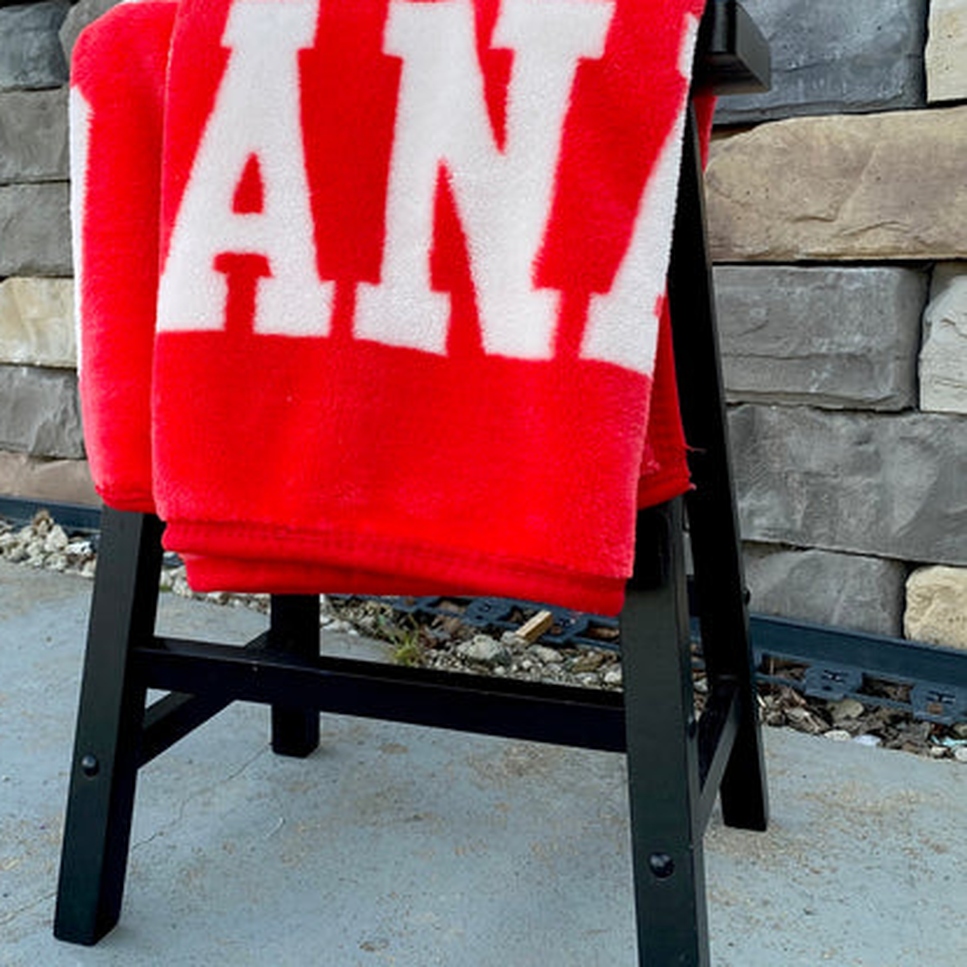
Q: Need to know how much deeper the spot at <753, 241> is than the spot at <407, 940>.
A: roughly 1.4 feet
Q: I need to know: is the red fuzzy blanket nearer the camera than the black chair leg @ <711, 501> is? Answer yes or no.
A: yes
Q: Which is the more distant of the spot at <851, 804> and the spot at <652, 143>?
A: the spot at <851, 804>
